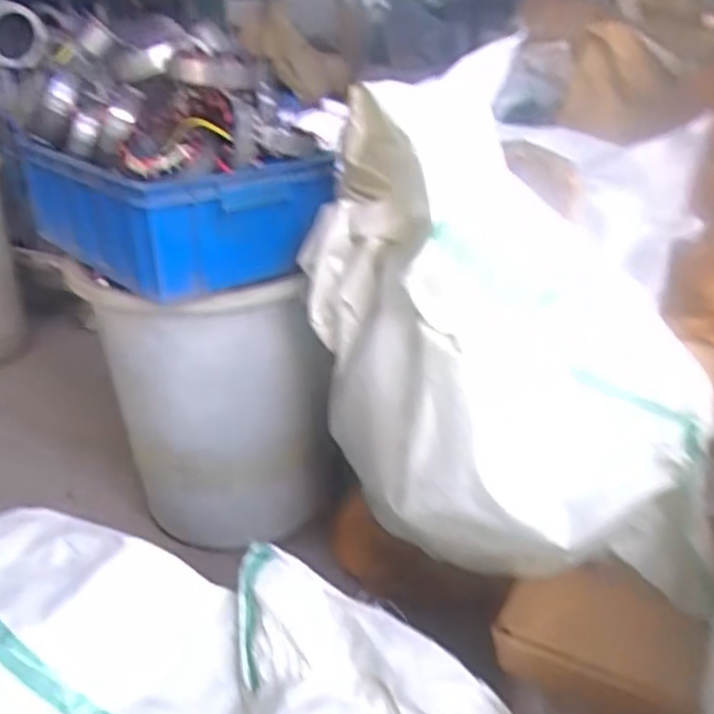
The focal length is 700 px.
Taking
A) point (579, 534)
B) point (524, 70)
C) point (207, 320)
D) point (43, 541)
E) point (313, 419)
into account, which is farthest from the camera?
point (524, 70)

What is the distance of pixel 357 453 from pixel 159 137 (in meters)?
0.431

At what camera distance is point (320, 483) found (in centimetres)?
109.1

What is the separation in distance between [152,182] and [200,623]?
19.03 inches

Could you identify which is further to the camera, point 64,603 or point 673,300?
point 673,300

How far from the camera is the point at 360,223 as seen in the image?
0.772 meters

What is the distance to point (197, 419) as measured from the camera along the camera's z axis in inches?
39.37

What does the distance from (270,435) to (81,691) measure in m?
0.434

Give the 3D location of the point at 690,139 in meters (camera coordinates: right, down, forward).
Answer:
(0.572, -0.373, 1.215)

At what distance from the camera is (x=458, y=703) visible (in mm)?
598

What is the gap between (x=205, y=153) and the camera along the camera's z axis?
791mm

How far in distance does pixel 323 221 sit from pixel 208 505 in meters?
0.510

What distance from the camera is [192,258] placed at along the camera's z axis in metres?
0.874

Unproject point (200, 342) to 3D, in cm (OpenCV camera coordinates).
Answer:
(-20.4, -1.8, 90.6)

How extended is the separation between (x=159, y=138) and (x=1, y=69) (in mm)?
1004

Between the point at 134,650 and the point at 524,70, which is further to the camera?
the point at 524,70

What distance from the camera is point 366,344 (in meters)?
0.777

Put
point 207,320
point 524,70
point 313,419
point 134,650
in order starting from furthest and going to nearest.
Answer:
point 524,70 > point 313,419 > point 207,320 > point 134,650

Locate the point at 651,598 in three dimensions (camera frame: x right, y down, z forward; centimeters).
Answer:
(27.6, 22.6, 64.5)

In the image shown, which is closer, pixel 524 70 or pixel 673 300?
pixel 673 300

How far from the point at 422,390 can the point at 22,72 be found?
1.360 meters

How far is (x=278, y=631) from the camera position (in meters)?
0.703

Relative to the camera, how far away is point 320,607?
73.5cm
